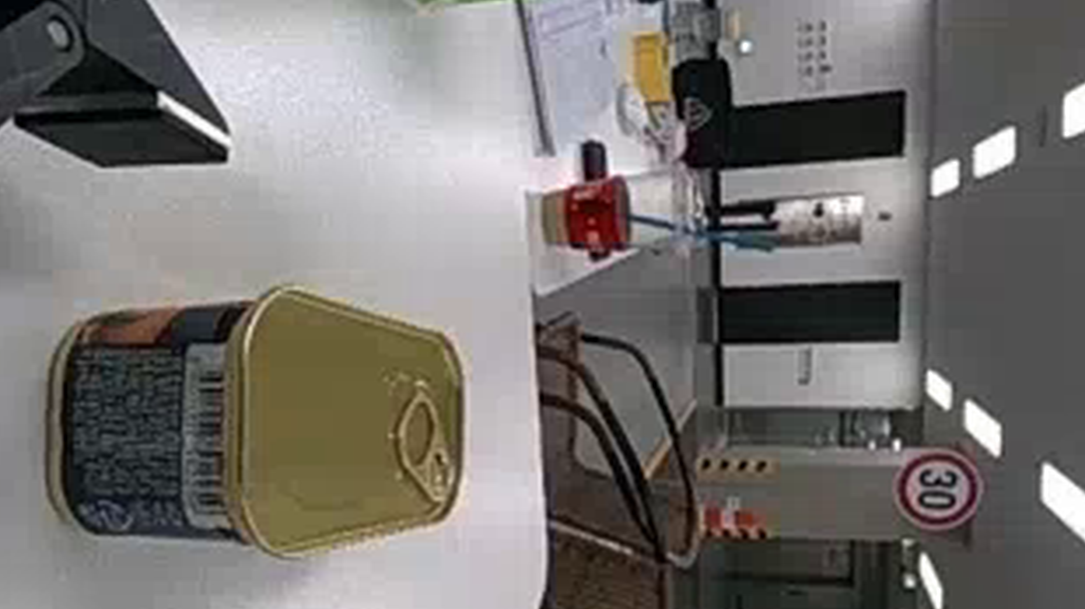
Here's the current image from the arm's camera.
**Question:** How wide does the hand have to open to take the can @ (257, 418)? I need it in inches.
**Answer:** 1.9in

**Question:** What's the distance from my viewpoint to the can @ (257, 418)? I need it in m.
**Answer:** 0.149m

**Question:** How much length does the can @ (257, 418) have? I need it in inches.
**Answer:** 4.3in

